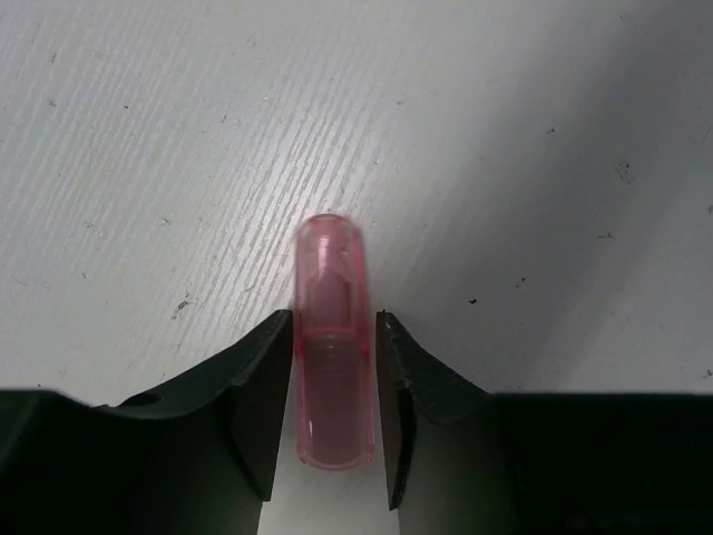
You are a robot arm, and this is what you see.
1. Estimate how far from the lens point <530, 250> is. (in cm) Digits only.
15
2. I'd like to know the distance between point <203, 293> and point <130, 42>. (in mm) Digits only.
89
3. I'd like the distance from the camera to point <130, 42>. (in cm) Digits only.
15
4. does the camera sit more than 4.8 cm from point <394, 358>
yep
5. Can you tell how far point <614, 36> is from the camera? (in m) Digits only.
0.14
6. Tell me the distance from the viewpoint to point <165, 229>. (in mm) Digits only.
154
